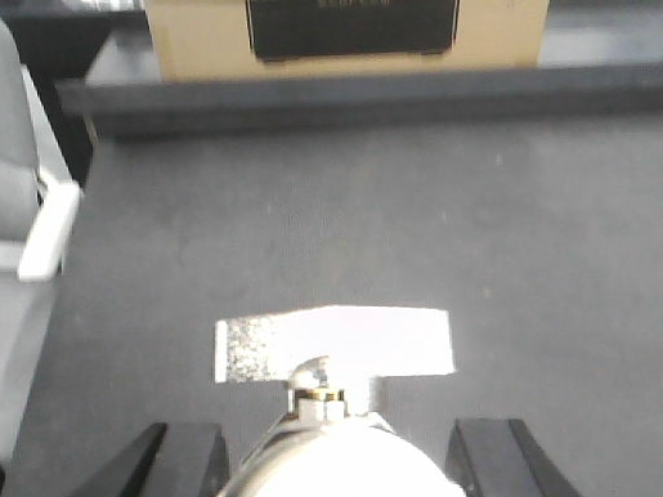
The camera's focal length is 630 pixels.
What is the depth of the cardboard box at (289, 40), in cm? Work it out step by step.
Real size ≈ 45.1 cm
Edge pixels: (153, 40), (540, 40)
Apparent size = 540 - 153 = 387 px
Depth = focal length × real size / apparent size = 630 × 45.1 / 387 = 73.4 cm
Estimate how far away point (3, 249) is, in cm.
111.0
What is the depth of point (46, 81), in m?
1.18
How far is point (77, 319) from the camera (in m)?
0.62
